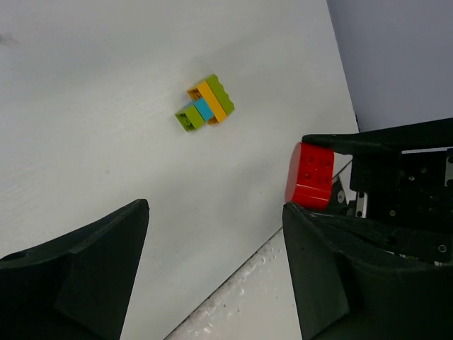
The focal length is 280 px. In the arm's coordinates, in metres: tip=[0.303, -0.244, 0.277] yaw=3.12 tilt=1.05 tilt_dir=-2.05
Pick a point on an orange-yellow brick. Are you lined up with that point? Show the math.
Orange-yellow brick: pixel (202, 90)
Spot straight below the gripper: (97, 188)
Gap right in the picture ≈ 0.130 m
Gap up in the picture ≈ 0.140 m
Picture right, in the arm's axes = (cos(yaw), sin(yaw)) = (cos(3.12), sin(3.12)) = (-1.000, 0.022)
Picture up, in the arm's axes = (-sin(yaw), cos(yaw)) = (-0.022, -1.000)
Move = gap right · picture right + gap up · picture up = 0.130 · (-1.000, 0.022) + 0.140 · (-0.022, -1.000) = (-0.133, -0.137) m
New position = tip + move = (0.303, -0.244) + (-0.133, -0.137) = (0.170, -0.381) m
Length of the move = √((-0.133)² + (-0.137)²) = 0.191 m
Lined up (within 0.02 m)? 0.191 ≥ 0.02, so no
